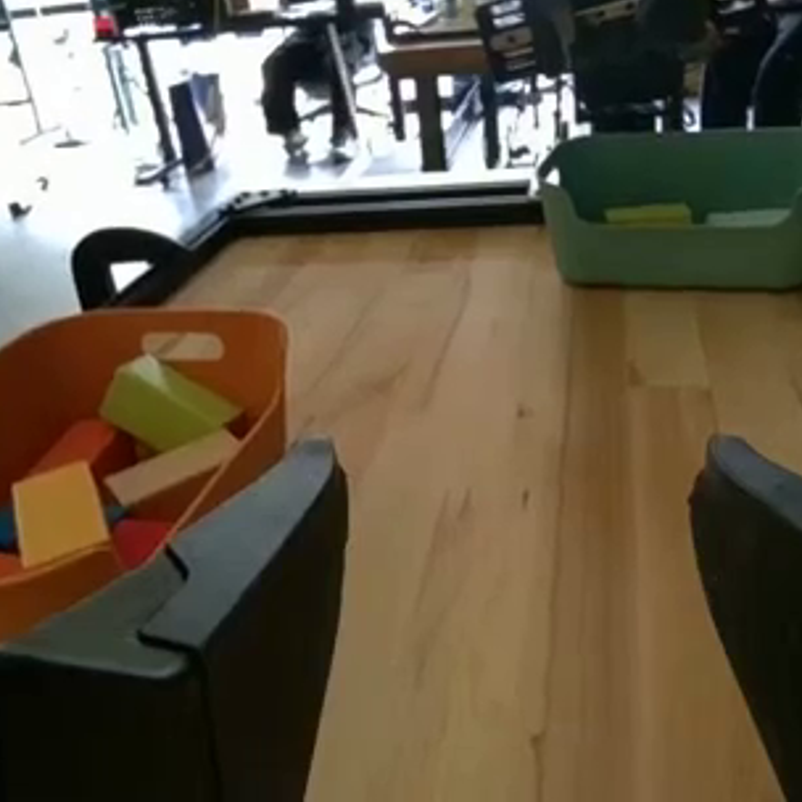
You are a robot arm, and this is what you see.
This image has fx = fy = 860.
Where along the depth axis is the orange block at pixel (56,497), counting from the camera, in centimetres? roughly 31.6 centimetres
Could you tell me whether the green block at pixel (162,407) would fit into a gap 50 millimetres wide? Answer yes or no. yes
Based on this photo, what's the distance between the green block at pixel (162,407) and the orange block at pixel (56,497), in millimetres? roughly 85 millimetres
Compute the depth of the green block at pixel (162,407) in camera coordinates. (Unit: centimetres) roughly 39.6 centimetres
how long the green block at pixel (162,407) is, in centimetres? roughly 5.2 centimetres
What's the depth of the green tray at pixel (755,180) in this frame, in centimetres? roughly 54.9 centimetres
